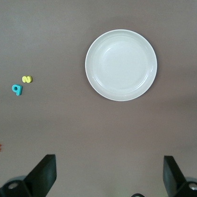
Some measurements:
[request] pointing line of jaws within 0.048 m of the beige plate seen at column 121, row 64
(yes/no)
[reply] no
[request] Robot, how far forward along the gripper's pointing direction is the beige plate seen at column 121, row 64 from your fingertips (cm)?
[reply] 37.4 cm from the fingertips.
